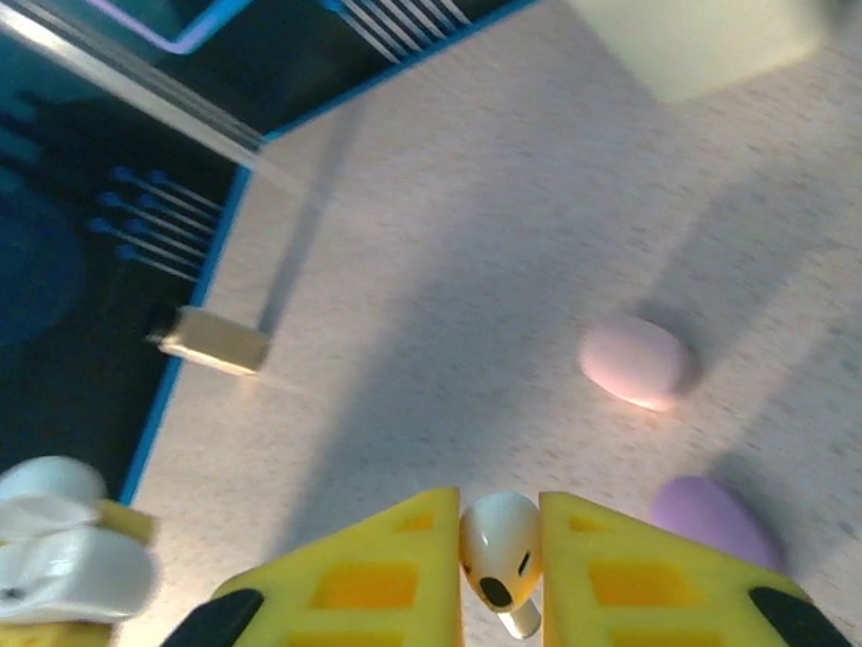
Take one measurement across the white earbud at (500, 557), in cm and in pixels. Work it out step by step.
Physical size ~ 1.7 cm
Edges: (500, 493), (500, 619)
Apparent size = 619 - 493 = 126 px
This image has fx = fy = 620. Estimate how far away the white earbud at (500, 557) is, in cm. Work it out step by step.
Depth = focal length * physical size / apparent size = 620 * 1.7 / 126 = 8.4 cm
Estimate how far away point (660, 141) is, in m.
0.388
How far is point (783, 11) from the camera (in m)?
0.316
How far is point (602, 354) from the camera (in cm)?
32.4
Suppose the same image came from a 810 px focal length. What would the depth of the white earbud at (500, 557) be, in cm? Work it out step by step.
Depth = focal length * physical size / apparent size = 810 * 1.7 / 126 = 10.9 cm
